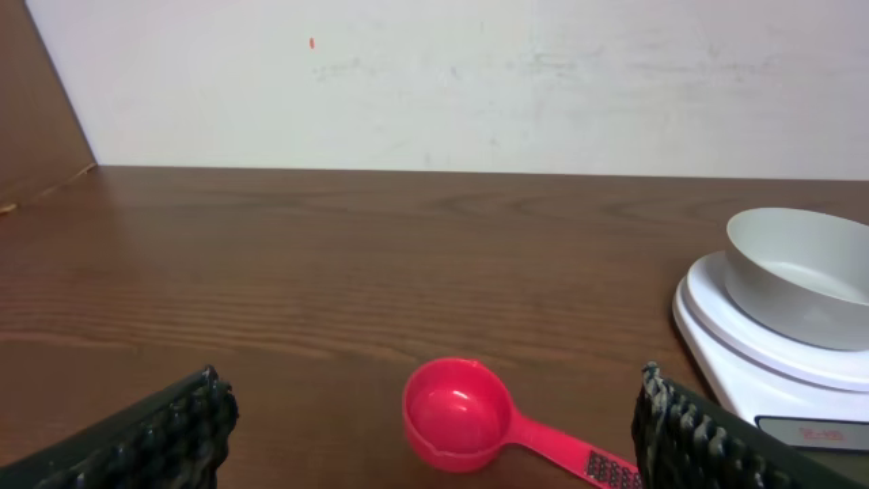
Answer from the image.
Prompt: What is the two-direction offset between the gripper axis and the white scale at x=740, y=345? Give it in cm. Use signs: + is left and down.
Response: -19.7, 11.2

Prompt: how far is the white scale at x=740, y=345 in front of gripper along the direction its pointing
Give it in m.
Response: 0.156

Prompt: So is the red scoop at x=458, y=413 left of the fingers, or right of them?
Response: right

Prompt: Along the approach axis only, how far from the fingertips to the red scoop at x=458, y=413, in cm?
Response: 12.9

